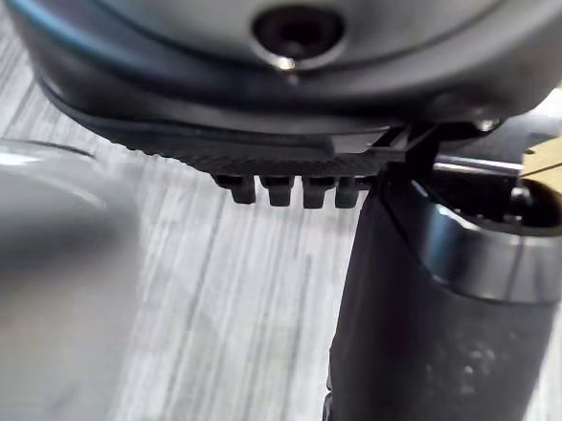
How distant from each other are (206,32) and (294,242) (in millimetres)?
682

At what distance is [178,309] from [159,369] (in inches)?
4.69

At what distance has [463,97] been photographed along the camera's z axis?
0.157 feet

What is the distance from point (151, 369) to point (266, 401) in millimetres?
253

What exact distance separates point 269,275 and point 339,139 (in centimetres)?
65.3

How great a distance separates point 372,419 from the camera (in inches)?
2.42

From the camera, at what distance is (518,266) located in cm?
4.3

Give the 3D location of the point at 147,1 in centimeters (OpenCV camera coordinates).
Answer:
(-1.9, -3.0, 4.4)

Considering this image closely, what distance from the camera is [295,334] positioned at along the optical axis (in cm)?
67.1

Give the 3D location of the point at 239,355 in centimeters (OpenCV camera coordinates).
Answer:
(-9.1, 32.4, 63.2)

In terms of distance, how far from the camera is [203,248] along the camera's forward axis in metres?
0.664

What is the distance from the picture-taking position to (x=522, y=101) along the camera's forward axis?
0.050 meters

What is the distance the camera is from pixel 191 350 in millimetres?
610

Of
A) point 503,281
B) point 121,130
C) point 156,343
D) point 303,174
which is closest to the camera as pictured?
point 503,281

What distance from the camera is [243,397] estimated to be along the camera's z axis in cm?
61.4

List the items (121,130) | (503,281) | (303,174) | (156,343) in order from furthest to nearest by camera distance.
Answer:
(156,343) → (303,174) → (121,130) → (503,281)

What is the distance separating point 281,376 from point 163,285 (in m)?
0.335

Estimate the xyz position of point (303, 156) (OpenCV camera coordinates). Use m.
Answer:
(0.006, -0.013, 0.069)

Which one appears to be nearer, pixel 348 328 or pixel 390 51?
pixel 390 51

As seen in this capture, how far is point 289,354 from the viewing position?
65.6cm

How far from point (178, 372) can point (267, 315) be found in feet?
0.701

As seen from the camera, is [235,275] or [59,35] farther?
[235,275]

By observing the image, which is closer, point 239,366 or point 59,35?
point 59,35
